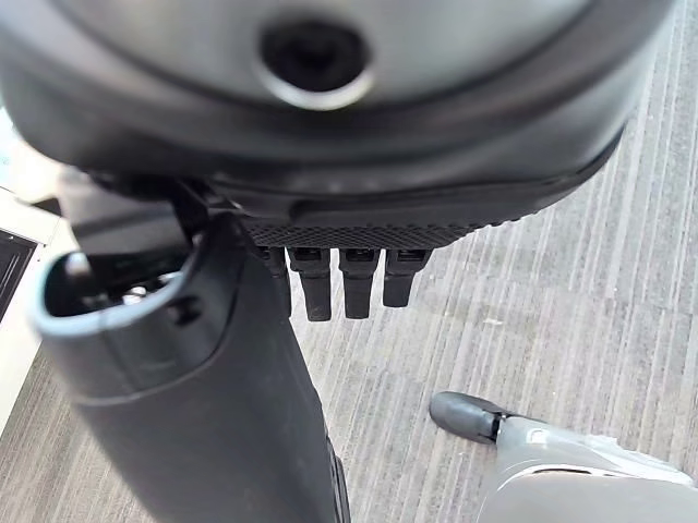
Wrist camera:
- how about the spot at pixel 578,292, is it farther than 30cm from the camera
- Yes
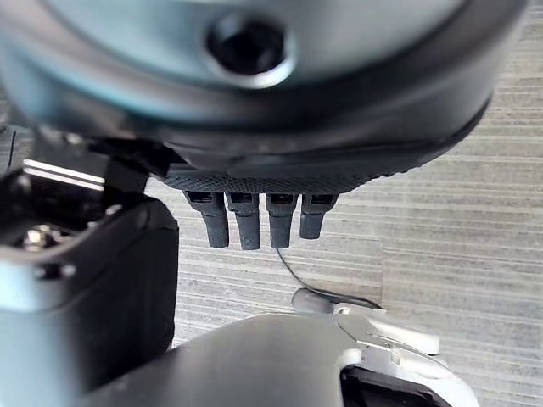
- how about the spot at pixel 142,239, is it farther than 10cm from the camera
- No
